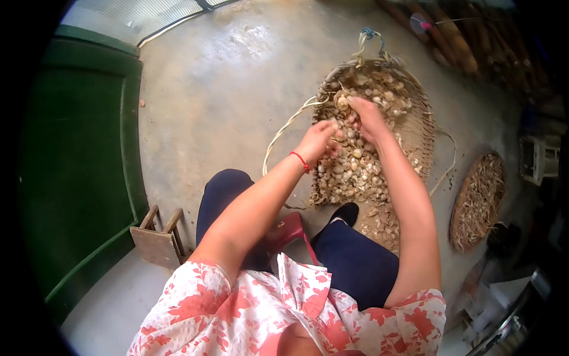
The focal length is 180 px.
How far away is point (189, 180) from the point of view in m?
0.602

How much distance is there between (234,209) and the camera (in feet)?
0.974

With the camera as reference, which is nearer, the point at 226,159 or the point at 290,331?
the point at 290,331

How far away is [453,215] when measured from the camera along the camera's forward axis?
0.577 meters

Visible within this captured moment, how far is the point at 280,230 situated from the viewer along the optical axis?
1.587 feet

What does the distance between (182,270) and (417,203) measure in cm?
39.3

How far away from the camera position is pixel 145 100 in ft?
1.703

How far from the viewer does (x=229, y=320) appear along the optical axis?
0.151 metres

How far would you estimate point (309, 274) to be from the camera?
0.842 feet

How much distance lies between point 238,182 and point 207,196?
0.076 meters

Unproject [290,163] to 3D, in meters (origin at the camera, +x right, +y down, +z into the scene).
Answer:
(-0.006, -0.024, 0.344)

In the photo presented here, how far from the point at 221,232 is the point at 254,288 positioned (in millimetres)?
104

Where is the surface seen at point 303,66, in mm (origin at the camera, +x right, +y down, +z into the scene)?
(31, -350, 507)

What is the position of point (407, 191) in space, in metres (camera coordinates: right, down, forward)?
(0.218, 0.029, 0.300)

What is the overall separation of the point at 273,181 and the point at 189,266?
8.07 inches

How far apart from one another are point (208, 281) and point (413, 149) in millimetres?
656

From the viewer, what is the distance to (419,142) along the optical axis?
50.5 cm

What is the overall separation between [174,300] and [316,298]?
0.182 m

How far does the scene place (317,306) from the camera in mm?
193
